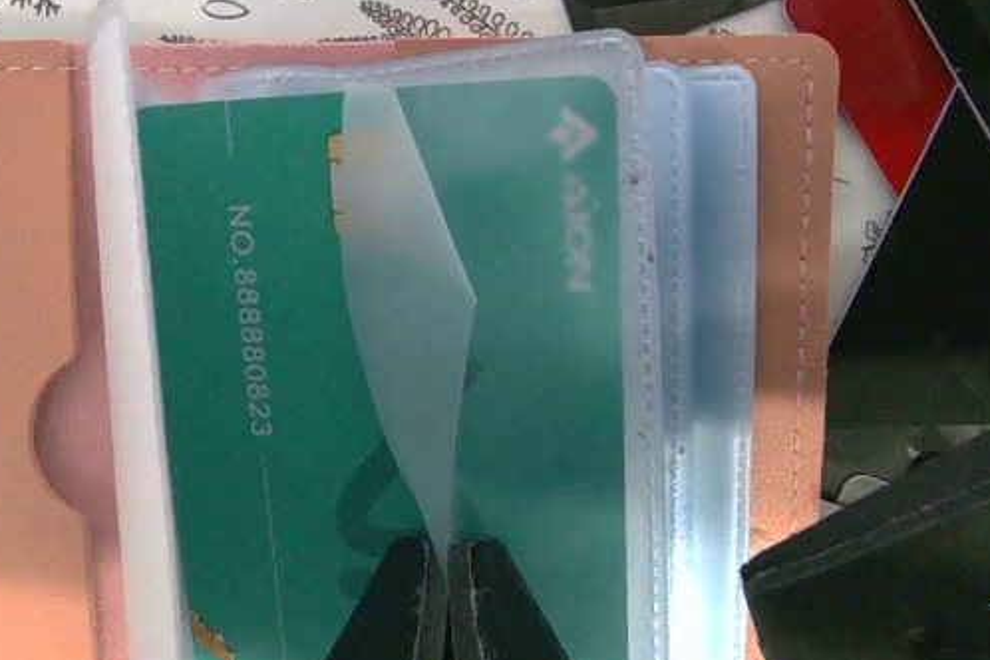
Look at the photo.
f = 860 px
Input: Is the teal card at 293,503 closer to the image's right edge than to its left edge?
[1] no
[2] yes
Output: [1] no
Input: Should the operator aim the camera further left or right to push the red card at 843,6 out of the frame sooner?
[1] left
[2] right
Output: [1] left
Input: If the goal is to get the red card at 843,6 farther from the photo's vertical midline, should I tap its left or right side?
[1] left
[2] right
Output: [1] left
